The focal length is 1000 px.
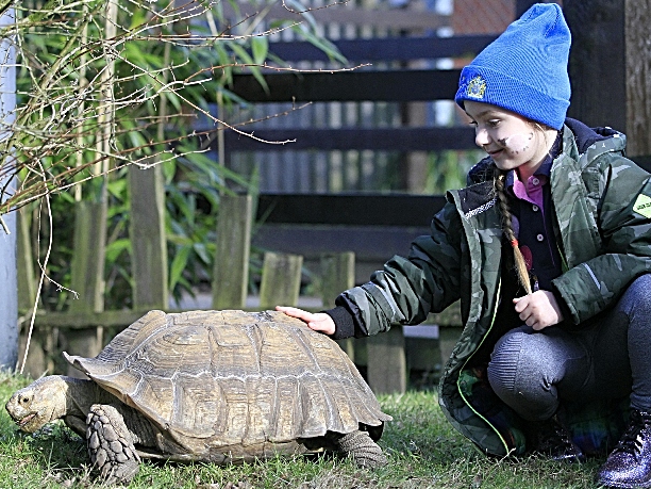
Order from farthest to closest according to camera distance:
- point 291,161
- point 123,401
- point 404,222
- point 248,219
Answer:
point 291,161 → point 404,222 → point 248,219 → point 123,401

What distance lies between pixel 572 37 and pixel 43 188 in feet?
9.32

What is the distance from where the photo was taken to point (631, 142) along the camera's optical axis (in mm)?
4889

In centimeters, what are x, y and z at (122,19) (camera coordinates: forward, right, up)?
(658, -133, 148)

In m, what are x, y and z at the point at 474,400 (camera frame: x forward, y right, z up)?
(3.60, 0.54, -0.56)

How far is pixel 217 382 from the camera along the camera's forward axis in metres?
3.13

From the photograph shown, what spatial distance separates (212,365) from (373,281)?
0.73 m

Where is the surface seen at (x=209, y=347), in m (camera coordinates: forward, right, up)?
(3.21, -0.37, -0.33)

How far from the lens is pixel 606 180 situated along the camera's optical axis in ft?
10.9

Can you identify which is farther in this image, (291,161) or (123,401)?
(291,161)

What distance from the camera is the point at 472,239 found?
137 inches

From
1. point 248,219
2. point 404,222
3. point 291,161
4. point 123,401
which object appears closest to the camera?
point 123,401

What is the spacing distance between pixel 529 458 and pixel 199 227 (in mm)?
3815

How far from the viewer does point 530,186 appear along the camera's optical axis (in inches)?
138

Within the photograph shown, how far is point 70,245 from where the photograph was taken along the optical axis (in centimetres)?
651

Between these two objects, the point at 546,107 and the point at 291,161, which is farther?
the point at 291,161

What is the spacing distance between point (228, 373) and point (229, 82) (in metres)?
3.92

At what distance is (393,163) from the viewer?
1197 centimetres

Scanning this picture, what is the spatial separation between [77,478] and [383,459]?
3.21 feet

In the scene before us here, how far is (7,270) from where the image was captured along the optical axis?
16.2 ft

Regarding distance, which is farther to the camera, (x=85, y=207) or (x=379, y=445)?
(x=85, y=207)

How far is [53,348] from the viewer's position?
229 inches

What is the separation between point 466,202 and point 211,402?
1150mm
